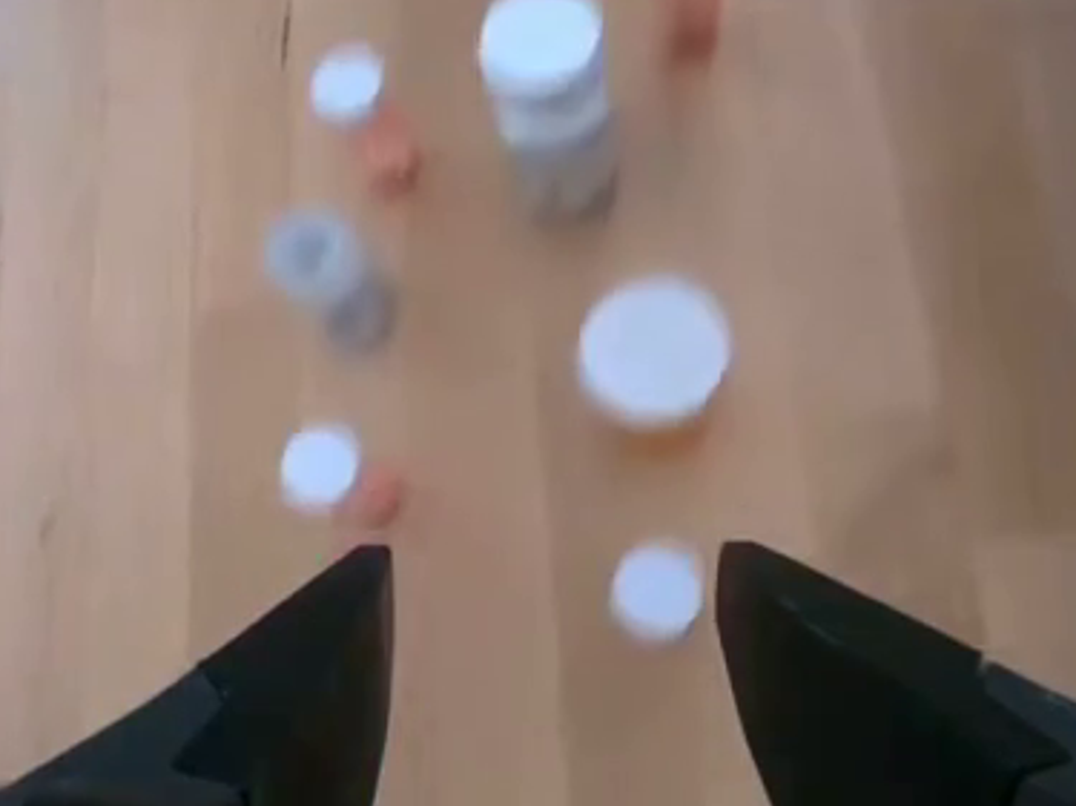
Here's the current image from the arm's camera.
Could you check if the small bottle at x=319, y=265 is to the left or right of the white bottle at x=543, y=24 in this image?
left
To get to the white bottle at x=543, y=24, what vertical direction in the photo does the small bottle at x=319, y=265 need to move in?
up
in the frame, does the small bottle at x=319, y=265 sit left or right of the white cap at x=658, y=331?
left
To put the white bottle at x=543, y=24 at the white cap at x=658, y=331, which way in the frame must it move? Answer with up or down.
down
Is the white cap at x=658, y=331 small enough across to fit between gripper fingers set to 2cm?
no
